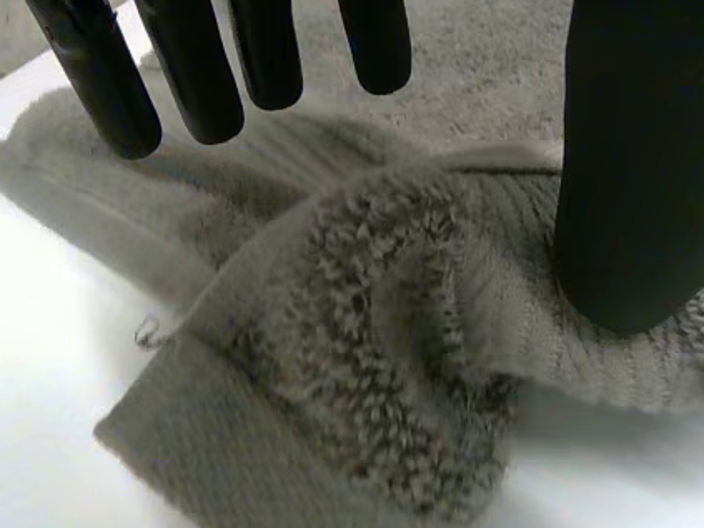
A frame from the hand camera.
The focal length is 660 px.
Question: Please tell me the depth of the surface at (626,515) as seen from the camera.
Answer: About 18.5 centimeters

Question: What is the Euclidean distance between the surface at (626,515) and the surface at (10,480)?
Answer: About 20.6 centimeters

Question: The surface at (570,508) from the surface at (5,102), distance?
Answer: About 43.7 centimeters

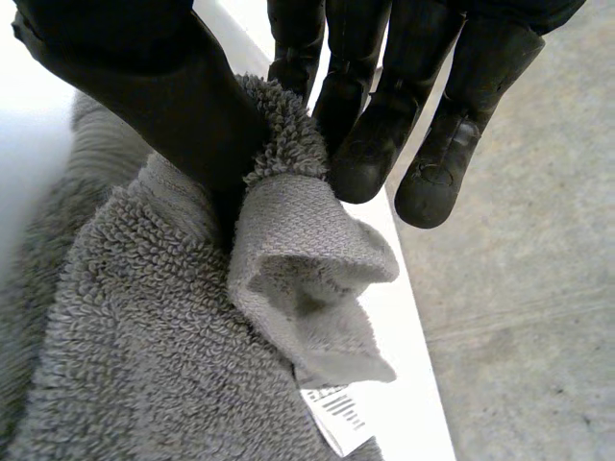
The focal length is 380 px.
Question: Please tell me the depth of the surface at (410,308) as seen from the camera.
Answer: About 58.3 centimeters

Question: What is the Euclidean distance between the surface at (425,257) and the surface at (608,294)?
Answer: About 24.7 centimeters

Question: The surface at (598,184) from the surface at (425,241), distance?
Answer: About 25.7 centimeters

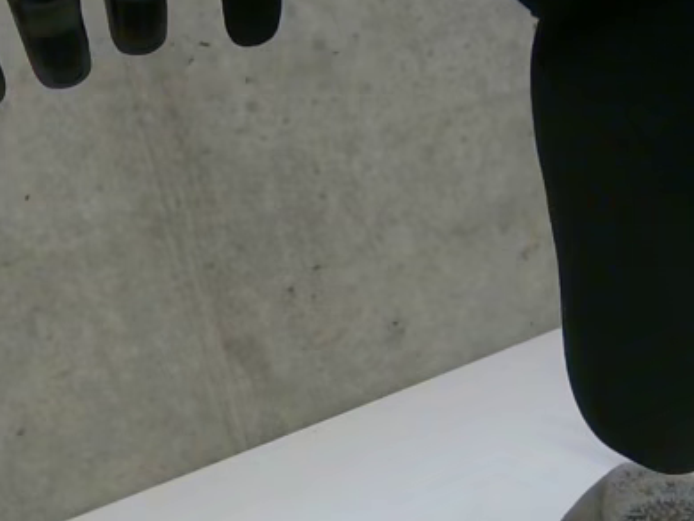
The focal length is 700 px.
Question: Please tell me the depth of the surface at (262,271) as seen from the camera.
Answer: About 75.0 centimeters

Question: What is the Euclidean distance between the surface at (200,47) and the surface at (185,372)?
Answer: About 33.7 centimeters

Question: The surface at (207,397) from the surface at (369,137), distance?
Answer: About 34.1 centimeters

